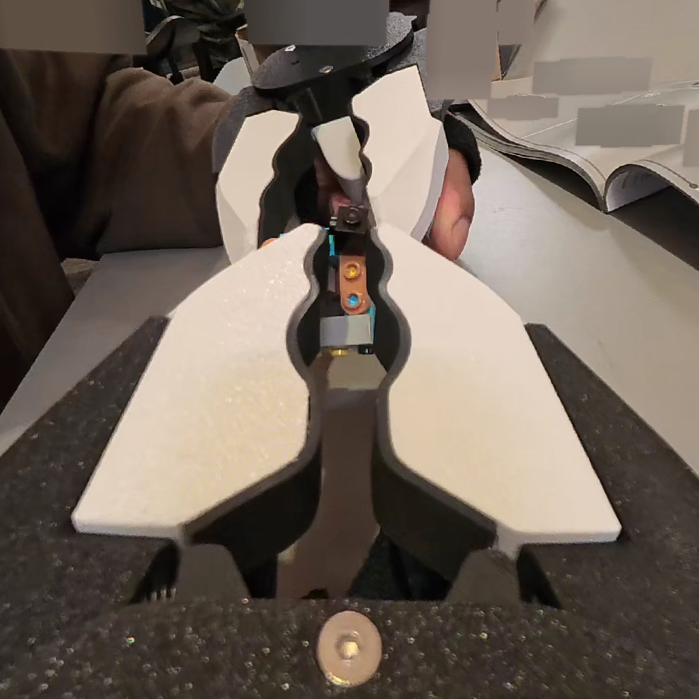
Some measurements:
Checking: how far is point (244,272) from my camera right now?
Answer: Point (244,272) sits about 10.6 centimetres away.
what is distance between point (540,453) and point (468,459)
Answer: Around 1.0 centimetres.
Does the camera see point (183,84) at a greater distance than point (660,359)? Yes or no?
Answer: Yes
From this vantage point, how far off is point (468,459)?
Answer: About 7.5 centimetres.
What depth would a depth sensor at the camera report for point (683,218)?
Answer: It's about 27.0 centimetres away.
